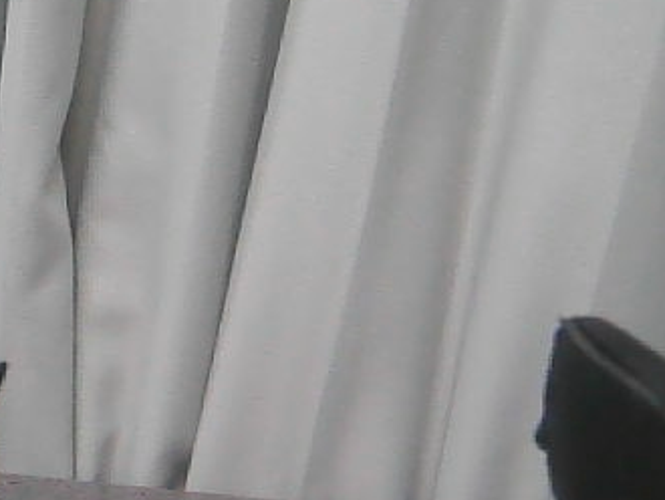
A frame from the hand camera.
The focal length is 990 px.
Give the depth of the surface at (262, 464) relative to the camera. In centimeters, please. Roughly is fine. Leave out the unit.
71

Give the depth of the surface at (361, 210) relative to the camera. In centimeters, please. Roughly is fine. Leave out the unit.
65

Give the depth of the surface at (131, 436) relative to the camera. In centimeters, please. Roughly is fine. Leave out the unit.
70

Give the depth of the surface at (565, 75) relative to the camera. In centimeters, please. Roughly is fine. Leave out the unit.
65

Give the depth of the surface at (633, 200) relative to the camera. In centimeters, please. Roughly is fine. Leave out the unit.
67

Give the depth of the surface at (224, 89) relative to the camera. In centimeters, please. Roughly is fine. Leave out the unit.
62

